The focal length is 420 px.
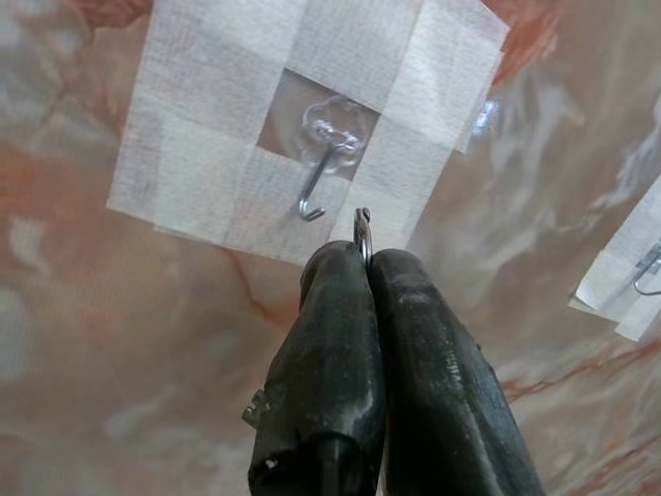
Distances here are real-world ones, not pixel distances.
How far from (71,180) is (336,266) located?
0.072 metres

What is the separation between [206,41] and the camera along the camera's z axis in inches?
4.00

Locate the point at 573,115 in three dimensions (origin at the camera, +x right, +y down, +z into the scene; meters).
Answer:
(0.099, -0.051, 0.165)

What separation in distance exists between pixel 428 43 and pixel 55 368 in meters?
0.147

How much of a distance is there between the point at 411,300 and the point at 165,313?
0.291 feet

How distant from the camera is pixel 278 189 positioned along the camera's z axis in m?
0.126

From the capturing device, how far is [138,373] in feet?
0.441

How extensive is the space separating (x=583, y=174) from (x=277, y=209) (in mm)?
141

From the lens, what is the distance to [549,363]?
0.233 metres

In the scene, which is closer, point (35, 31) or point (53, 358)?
point (35, 31)

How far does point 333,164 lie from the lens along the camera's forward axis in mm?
130

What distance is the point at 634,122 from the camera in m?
0.183

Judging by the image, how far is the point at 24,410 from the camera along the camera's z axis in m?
0.124

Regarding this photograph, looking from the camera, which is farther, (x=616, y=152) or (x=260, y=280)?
(x=616, y=152)

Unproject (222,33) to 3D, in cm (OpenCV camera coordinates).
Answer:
(-2.6, -5.2, 10.2)

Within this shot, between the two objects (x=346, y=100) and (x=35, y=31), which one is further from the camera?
(x=346, y=100)

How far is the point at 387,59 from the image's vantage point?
0.122 m
